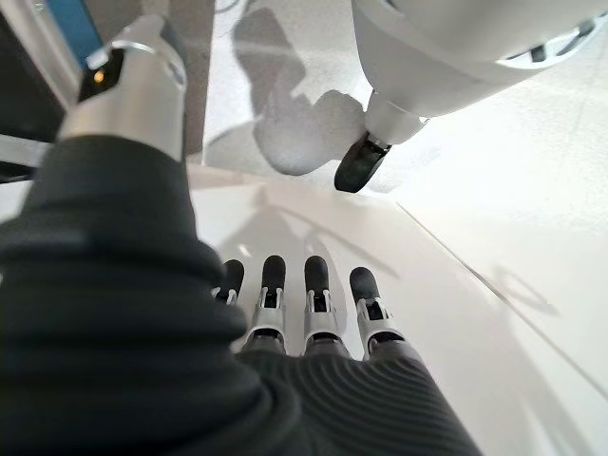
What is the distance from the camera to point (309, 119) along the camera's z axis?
1.778 feet

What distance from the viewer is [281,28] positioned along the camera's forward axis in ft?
1.725

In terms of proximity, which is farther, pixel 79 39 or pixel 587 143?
pixel 587 143

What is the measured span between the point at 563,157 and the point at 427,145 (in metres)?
0.204

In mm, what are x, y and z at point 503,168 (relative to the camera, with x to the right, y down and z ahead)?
(366, -71, 511)

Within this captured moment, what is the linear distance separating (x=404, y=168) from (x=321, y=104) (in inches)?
7.45

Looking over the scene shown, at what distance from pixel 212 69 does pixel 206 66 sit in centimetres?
1.4

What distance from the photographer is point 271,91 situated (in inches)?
21.49

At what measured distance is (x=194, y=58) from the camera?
0.568 m

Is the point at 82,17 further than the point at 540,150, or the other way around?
the point at 540,150

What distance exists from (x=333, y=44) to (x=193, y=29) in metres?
0.258

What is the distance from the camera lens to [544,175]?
1.641 ft

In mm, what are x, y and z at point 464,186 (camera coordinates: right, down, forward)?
(312, -43, 527)

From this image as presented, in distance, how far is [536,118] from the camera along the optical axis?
49.1cm

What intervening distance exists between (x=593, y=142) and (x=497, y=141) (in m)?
0.137

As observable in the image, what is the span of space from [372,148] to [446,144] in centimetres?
12.5

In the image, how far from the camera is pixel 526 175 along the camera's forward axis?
50.5 cm

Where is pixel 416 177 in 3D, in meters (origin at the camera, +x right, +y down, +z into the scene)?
(0.238, -0.061, 0.541)

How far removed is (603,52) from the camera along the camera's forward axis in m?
0.465

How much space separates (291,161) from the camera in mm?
566

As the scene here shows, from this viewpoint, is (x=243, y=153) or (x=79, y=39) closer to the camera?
(x=79, y=39)
